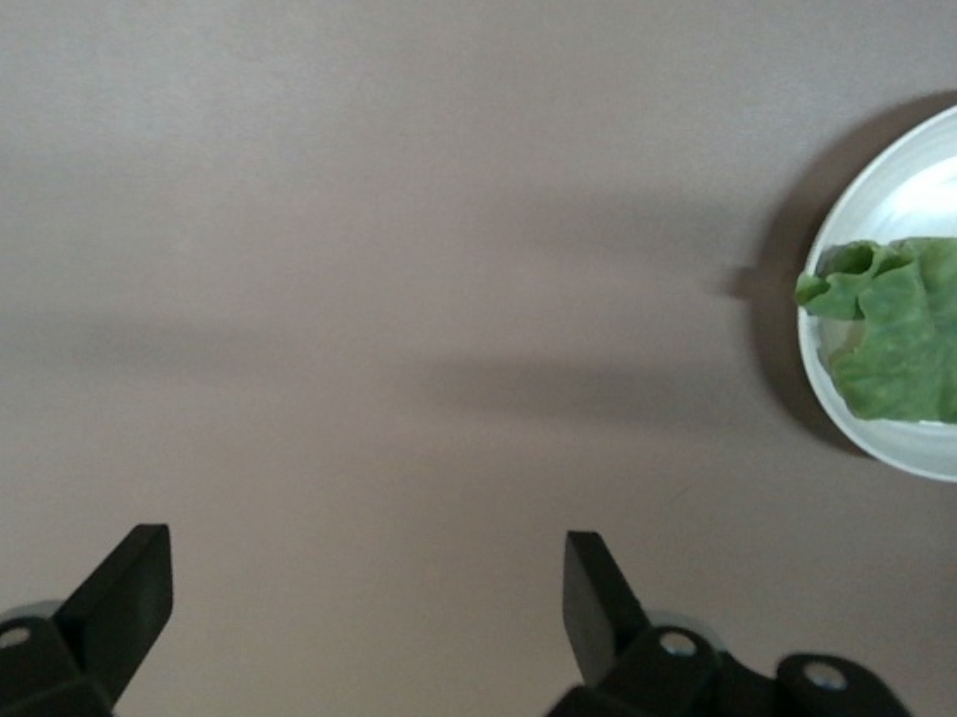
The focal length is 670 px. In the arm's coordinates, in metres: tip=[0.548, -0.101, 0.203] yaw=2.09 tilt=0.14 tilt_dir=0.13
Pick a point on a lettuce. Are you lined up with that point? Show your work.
Lettuce: pixel (897, 345)
Spot straight below the gripper: (411, 343)
Offset right in the image ≈ 0.246 m
Offset up in the image ≈ 0.003 m
Image right, in the arm's axes = (cos(yaw), sin(yaw)) = (cos(2.09), sin(2.09)) = (-0.496, 0.868)
Image up, in the arm's axes = (-sin(yaw), cos(yaw)) = (-0.868, -0.496)
Move = offset right * image right + offset up * image up = 0.246 * (-0.496, 0.868) + 0.003 * (-0.868, -0.496) = (-0.125, 0.212) m
Goal = tip + move = (0.548, -0.101) + (-0.125, 0.212) = (0.423, 0.111) m
Distance to move = sqrt((-0.125)^2 + 0.212^2) = 0.246 m
Lined up (within 0.02 m)? 0.246 >= 0.02, so no
